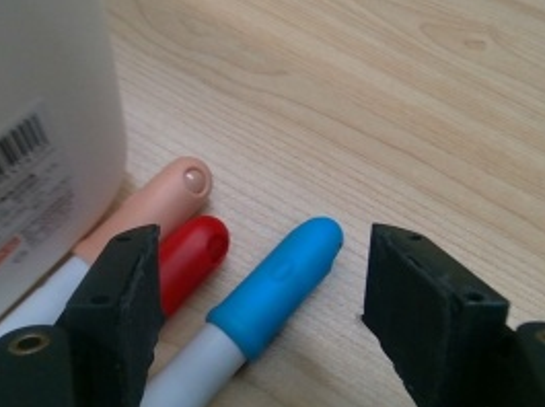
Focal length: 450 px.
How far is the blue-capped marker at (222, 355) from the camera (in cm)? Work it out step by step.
Physical size ≈ 1.3 cm
Opposite edges: (198, 333), (236, 368)
Apparent size = √((236 - 198)² + (368 - 333)²) = 52 px
Distance = focal length · physical size / apparent size = 450 · 1.3 / 52 = 11.2 cm
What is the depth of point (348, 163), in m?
0.156
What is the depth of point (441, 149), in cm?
16.0
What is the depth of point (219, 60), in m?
0.175
